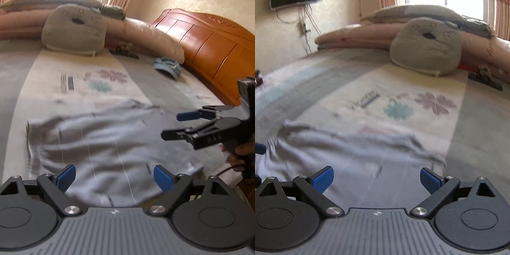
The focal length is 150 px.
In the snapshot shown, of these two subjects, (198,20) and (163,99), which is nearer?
(163,99)

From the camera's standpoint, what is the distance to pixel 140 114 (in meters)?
0.34

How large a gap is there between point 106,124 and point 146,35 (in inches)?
33.61

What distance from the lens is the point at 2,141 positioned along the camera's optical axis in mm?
167

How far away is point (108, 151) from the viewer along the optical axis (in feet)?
0.72

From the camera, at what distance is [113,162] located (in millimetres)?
210

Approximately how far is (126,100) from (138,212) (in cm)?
33.8

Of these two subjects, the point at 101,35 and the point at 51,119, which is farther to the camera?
the point at 101,35

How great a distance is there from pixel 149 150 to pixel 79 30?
599mm

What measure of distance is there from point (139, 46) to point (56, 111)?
2.710 ft

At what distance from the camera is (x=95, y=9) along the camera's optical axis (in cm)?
59.0

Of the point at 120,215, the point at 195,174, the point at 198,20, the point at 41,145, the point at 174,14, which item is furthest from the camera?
the point at 174,14

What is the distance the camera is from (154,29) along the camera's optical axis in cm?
91.2

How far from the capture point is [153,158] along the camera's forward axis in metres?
0.25

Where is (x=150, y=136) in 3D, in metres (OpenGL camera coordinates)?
(0.048, -0.019, -0.294)

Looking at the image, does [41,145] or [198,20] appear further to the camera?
[198,20]

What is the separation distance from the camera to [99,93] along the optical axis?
0.36 m

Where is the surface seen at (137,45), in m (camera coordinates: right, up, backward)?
(0.074, 0.545, -0.857)

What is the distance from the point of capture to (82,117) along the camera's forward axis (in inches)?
9.75

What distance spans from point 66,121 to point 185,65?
1.22 meters

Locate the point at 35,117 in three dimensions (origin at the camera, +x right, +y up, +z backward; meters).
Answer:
(-0.166, 0.019, -0.226)

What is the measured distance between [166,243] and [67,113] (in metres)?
0.27

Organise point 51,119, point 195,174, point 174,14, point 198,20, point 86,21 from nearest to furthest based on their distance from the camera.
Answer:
point 51,119
point 195,174
point 86,21
point 198,20
point 174,14
